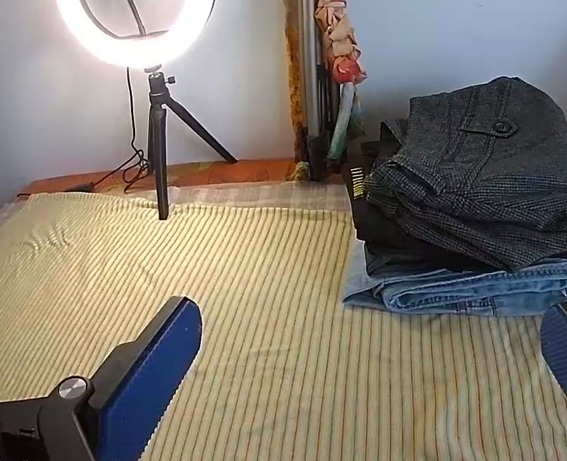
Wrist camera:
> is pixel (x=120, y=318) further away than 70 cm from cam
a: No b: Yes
a: No
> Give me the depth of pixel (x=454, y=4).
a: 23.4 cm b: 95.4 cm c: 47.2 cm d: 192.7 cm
c: 47.2 cm
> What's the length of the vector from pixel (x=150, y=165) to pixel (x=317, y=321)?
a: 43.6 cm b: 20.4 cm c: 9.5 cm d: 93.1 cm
a: 43.6 cm
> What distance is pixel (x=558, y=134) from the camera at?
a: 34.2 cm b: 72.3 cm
a: 34.2 cm
